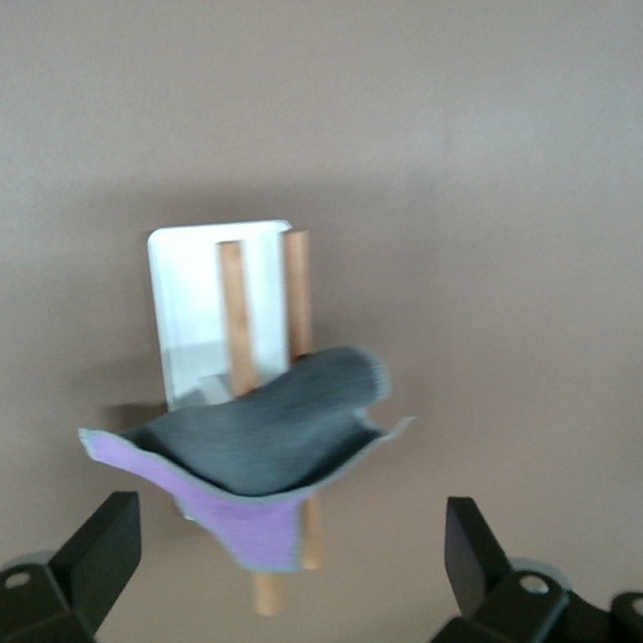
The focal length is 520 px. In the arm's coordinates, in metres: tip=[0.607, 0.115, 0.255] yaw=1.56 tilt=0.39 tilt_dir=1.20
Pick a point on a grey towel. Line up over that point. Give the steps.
Grey towel: at (283, 436)
Spot straight below the gripper: (192, 340)
Offset right in the picture ≈ 0.033 m
Offset up in the picture ≈ -0.031 m
Picture right, in the arm's axes = (cos(yaw), sin(yaw)) = (cos(1.56), sin(1.56)) = (0.011, 1.000)
Picture up, in the arm's axes = (-sin(yaw), cos(yaw)) = (-1.000, 0.011)
Move = offset right · picture right + offset up · picture up = 0.033 · (0.011, 1.000) + (-0.031) · (-1.000, 0.011) = (0.031, 0.033) m
Goal = tip + move = (0.607, 0.115) + (0.031, 0.033) = (0.638, 0.148) m
Length of the move = √(0.031² + 0.033²) = 0.045 m
Lined up before the move (within 0.02 m)? 0.045 ≥ 0.02, so no
